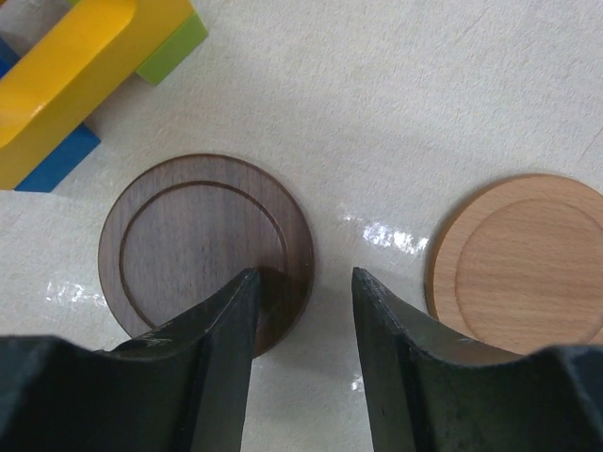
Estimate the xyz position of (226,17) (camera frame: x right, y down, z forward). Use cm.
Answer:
(-3.4, -8.9, 15.2)

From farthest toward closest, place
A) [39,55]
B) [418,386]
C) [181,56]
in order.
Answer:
[181,56] → [39,55] → [418,386]

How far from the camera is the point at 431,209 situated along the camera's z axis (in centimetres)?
15.9

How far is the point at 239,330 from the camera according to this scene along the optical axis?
0.104 meters

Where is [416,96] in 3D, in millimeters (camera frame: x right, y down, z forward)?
(45, -57, 155)

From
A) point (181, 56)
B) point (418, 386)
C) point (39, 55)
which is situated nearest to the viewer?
point (418, 386)

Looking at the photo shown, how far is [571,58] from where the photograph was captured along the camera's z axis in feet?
0.509

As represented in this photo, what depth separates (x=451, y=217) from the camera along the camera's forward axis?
0.158 metres

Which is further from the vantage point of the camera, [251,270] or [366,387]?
[251,270]

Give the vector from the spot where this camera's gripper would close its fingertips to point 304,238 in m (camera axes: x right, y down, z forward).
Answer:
(0.000, -0.015, 0.004)

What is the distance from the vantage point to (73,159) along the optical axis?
0.493 feet

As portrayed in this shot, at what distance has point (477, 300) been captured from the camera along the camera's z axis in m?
0.157

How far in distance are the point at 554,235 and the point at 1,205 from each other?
0.774ft

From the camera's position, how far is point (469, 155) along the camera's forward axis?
0.516 ft

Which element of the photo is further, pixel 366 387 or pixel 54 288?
pixel 54 288

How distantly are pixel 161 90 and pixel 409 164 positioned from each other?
10.9 cm

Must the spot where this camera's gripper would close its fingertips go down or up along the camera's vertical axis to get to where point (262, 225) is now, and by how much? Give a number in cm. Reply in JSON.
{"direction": "up", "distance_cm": 2.0}

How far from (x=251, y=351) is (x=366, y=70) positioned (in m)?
0.120

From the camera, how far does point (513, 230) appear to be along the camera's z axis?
155 millimetres

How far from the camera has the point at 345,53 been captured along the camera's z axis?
0.154 metres

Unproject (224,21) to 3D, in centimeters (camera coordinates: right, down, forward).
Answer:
(-3.5, -8.7, 15.2)

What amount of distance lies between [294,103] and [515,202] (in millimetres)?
102

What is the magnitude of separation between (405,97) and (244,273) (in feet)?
0.323

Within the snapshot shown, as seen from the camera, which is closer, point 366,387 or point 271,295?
point 366,387

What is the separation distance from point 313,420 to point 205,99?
0.484ft

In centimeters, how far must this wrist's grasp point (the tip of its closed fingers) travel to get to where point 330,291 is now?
1.8

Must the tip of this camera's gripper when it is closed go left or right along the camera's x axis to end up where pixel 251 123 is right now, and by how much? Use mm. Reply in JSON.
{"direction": "left", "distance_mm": 23}
